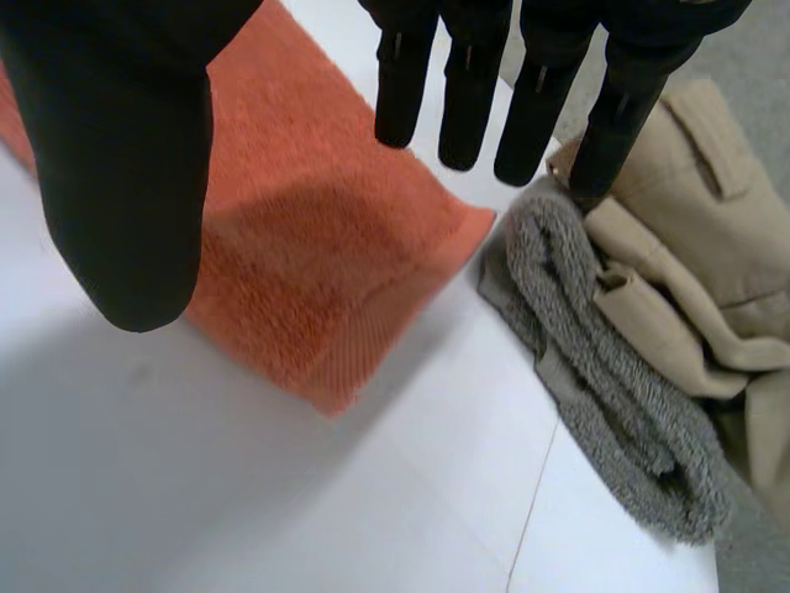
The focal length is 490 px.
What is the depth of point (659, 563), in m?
0.23
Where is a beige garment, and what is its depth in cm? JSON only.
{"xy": [691, 248], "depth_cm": 20.8}
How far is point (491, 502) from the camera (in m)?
0.19
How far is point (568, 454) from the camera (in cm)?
23.7
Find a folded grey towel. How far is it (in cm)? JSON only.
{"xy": [606, 370], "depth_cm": 23.2}
